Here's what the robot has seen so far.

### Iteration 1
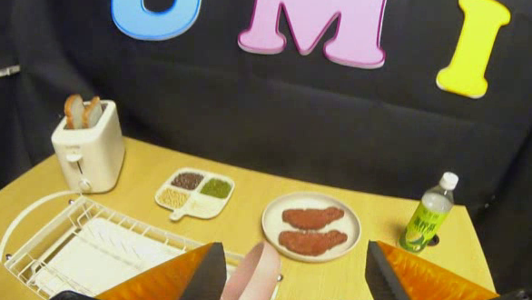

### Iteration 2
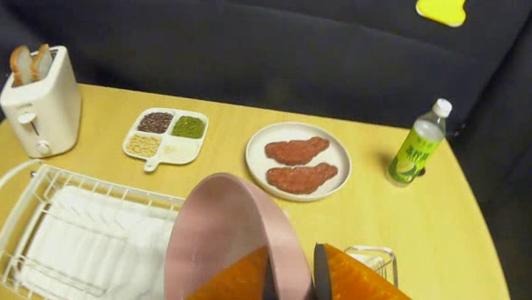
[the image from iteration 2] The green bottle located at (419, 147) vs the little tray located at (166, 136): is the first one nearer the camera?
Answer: Yep
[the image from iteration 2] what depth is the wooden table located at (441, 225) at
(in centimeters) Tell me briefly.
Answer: About 46 cm from the camera.
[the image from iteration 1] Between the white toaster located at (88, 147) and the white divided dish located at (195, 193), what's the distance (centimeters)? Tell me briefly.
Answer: Around 25 cm.
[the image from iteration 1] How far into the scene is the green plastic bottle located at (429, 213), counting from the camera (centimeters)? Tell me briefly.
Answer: 43 cm or so.
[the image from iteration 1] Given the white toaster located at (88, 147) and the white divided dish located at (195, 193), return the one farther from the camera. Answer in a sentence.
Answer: The white divided dish is the more distant one.
